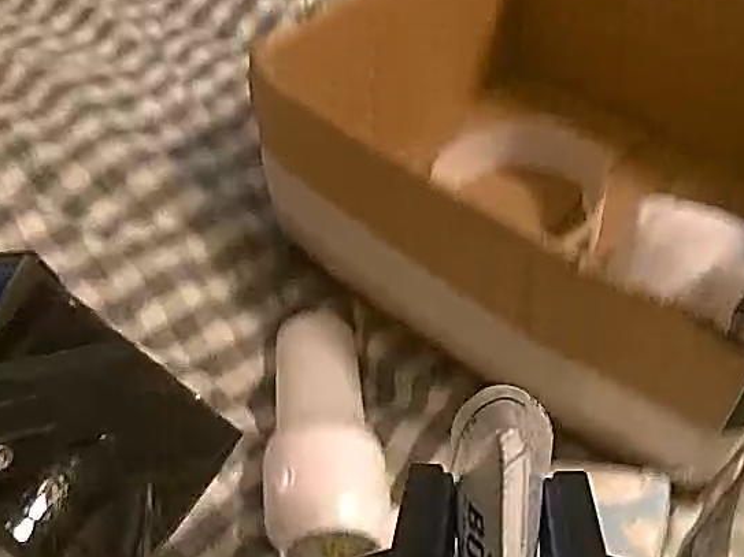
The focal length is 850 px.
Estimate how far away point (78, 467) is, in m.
0.14
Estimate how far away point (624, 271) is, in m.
0.33
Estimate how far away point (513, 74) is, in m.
0.47
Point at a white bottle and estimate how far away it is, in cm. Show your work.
Location: (326, 452)
Endpoints: (265, 447), (378, 441)
Apparent span = sqrt((378 - 265)**2 + (447 - 441)**2) = 113 px
Actual span ~ 3.9 cm
Depth = focal length * actual span / apparent span = 850 * 3.9 / 113 = 29.3 cm
